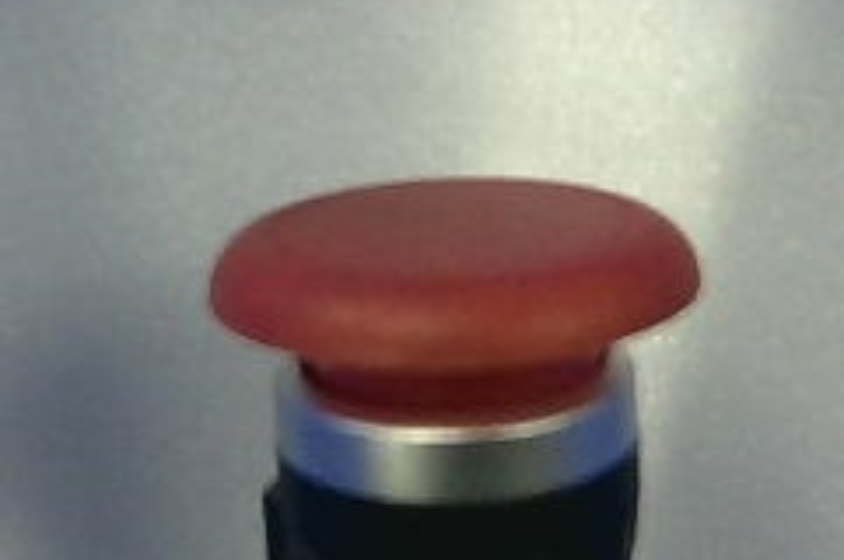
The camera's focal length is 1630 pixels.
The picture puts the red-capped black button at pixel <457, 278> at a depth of 13.1 cm.
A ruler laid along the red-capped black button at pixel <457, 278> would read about 4.0 cm.
